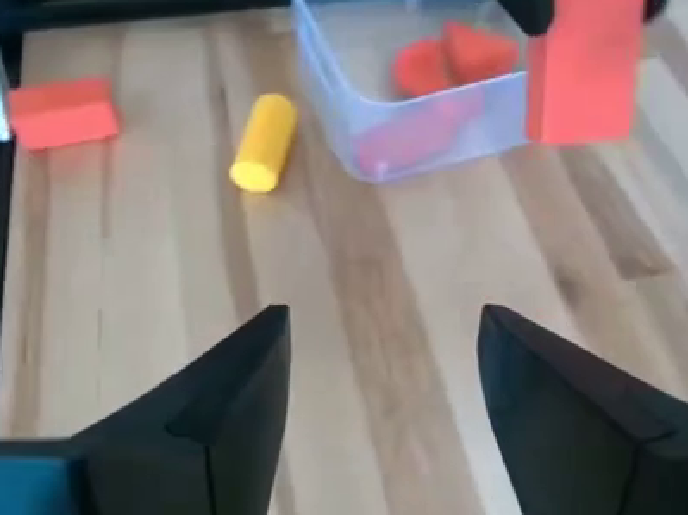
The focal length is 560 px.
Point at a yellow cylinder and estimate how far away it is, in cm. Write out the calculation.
Position in the image: (269, 126)
Edges: (243, 136), (287, 151)
Apparent span = √((287 − 243)² + (151 − 136)²) = 46 px
True span ≈ 2.9 cm
Depth = focal length × true span / apparent span = 560 × 2.9 / 46 = 35.3 cm
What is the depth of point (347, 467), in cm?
27.9
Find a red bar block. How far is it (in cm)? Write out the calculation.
Position in the image: (585, 57)
Edges: (549, 29), (640, 38)
Apparent span = √((640 − 549)² + (38 − 29)²) = 91 px
True span ≈ 2.7 cm
Depth = focal length × true span / apparent span = 560 × 2.7 / 91 = 16.6 cm
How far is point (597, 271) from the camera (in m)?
0.346
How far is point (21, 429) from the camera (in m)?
0.278
